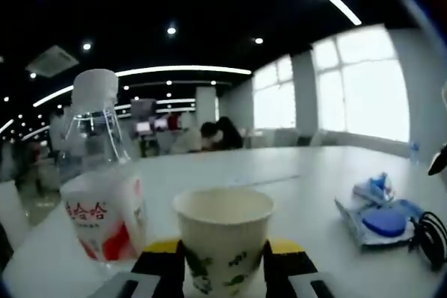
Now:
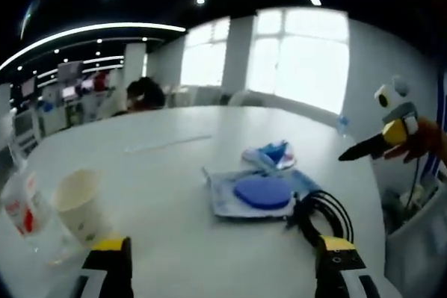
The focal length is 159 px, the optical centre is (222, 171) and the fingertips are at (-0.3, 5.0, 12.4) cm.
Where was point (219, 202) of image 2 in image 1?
[361, 232]
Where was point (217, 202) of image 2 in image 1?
[360, 233]
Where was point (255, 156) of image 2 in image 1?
[366, 189]
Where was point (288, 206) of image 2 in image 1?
[406, 232]
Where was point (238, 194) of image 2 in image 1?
[368, 225]
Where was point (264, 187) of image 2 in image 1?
[385, 216]
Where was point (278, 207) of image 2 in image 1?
[399, 233]
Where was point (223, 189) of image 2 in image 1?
[358, 221]
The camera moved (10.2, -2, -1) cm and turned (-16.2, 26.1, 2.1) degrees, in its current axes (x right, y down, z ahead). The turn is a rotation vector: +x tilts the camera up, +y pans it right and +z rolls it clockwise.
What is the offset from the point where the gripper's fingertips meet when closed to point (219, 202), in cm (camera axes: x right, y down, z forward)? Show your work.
In image 1: (361, 232)
Lens distortion: too large to triangulate
Estimated depth ≈ 22.0 cm
Right of the camera = (x - centre x) × depth / focal length = (219 - 222) × 22.0 / 159 = -0.4 cm
Down from the camera = (y - centre y) × depth / focal length = (202 - 171) × 22.0 / 159 = 4.3 cm
From the fingertips = (right, down, depth) - fingertips = (-0.4, 4.3, 22.0) - (-0.3, 5.0, 12.4) = (-0.1, -0.7, 9.6) cm
If I closed now, would that point be between the fingertips? no
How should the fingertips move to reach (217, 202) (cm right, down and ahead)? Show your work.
In image 1: (360, 233)
Lens distortion: too large to triangulate
Estimated depth ≈ 21.7 cm
Right of the camera = (x - centre x) × depth / focal length = (217 - 222) × 21.7 / 159 = -0.7 cm
Down from the camera = (y - centre y) × depth / focal length = (202 - 171) × 21.7 / 159 = 4.2 cm
From the fingertips = (right, down, depth) - fingertips = (-0.7, 4.2, 21.7) - (-0.3, 5.0, 12.4) = (-0.4, -0.8, 9.3) cm
If I closed now, would that point be between the fingertips? no
